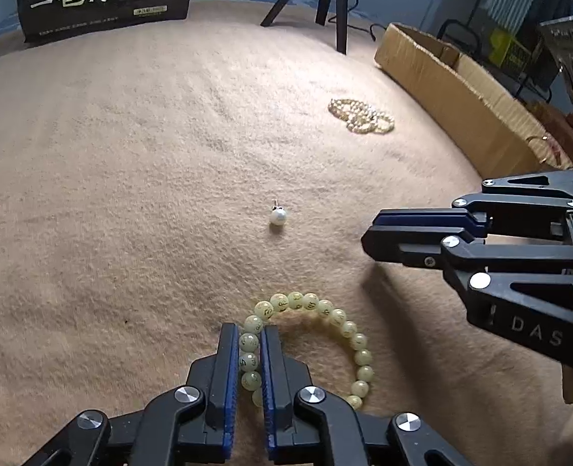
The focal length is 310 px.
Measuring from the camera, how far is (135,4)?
29.2cm

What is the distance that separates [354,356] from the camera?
5.19 inches

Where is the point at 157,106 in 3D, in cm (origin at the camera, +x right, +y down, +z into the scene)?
(-9.2, -9.5, 20.3)

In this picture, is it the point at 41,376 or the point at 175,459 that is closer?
the point at 175,459

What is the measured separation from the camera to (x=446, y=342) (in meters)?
0.148

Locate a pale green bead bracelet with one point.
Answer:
(326,315)

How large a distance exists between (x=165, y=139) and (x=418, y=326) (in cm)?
18.5

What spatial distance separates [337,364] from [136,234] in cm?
11.2

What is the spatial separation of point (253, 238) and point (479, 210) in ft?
0.383

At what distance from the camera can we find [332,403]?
7.0 cm

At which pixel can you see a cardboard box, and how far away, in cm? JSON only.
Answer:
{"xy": [458, 91], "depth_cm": 25.2}

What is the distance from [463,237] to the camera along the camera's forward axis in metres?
0.119

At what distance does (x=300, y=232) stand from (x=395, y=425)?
4.52 inches

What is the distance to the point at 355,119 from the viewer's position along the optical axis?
250 millimetres

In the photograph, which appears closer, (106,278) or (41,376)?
(41,376)

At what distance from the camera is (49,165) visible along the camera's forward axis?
0.490 feet

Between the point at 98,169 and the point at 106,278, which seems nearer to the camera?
the point at 106,278

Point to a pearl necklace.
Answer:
[359, 115]

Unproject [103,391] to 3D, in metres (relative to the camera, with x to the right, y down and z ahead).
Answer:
(-0.071, 0.062, 0.096)

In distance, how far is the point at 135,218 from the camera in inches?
5.68
